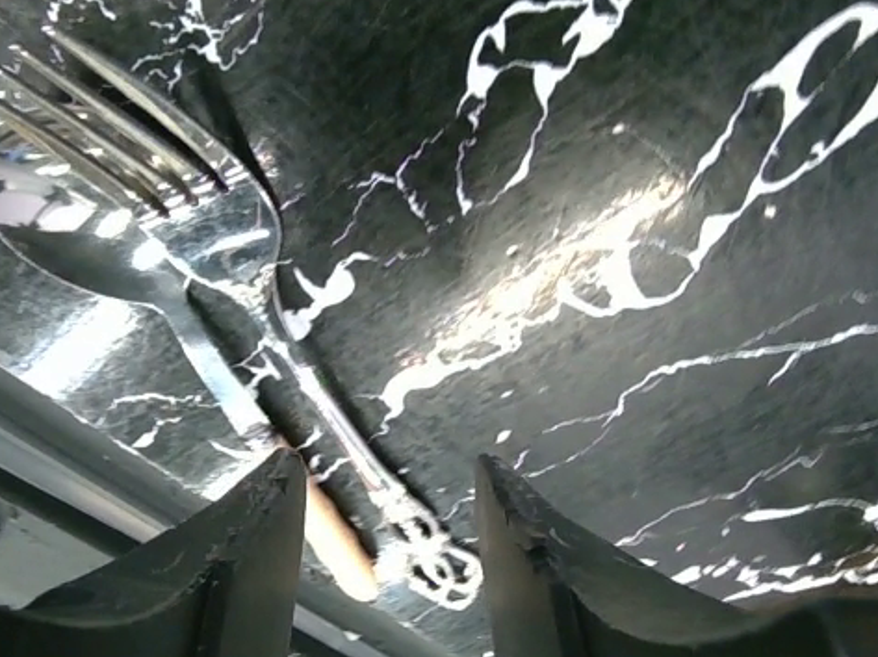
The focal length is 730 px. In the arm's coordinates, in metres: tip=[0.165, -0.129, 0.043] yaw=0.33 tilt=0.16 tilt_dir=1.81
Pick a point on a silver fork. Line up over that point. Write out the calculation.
Silver fork: at (169, 173)
Going straight down, the gripper lands at: (392, 359)
Offset right in the picture ≈ -0.045 m
Offset up in the picture ≈ 0.048 m
Picture right, in the arm's axes = (cos(yaw), sin(yaw)) = (cos(0.33), sin(0.33)) = (0.946, 0.324)
Picture up, in the arm's axes = (-sin(yaw), cos(yaw)) = (-0.324, 0.946)
Move = offset right * picture right + offset up * picture up = -0.045 * (0.946, 0.324) + 0.048 * (-0.324, 0.946) = (-0.058, 0.031) m
New position = tip + move = (0.165, -0.129) + (-0.058, 0.031) = (0.107, -0.098) m
Distance to move = sqrt((-0.058)^2 + 0.031^2) = 0.066 m
Already lined up (within 0.02 m)? 0.066 >= 0.02, so no
